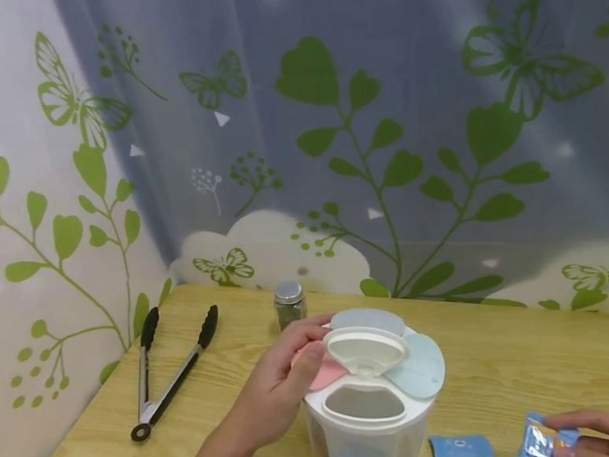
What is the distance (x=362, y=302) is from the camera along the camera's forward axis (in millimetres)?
686

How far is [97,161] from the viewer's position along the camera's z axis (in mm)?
570

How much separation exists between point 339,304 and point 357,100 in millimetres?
374

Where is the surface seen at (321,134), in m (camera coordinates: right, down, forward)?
(0.023, -0.138, 0.535)

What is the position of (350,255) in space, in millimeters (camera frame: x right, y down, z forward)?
(76, 49, 654)

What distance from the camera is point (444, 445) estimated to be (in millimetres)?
452

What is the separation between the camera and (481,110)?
465mm

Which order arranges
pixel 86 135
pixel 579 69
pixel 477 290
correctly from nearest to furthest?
pixel 579 69 < pixel 86 135 < pixel 477 290

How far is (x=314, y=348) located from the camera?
34.0 cm

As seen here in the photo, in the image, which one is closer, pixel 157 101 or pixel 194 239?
pixel 157 101

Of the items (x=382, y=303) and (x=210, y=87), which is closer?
(x=210, y=87)

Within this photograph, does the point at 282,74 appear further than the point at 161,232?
No

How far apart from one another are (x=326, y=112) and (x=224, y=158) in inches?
6.66

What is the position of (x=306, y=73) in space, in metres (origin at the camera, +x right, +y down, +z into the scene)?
(0.002, -0.208, 0.491)

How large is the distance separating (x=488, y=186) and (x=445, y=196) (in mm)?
56

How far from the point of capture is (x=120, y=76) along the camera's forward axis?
568 mm

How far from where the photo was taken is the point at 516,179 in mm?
504

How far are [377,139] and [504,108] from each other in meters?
0.151

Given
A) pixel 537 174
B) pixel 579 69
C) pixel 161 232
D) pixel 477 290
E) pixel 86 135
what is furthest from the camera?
pixel 161 232

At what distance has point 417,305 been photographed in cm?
67.7

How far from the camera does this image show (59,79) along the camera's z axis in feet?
1.670

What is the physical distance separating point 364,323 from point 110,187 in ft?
1.447

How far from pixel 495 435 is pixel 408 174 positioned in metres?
0.379
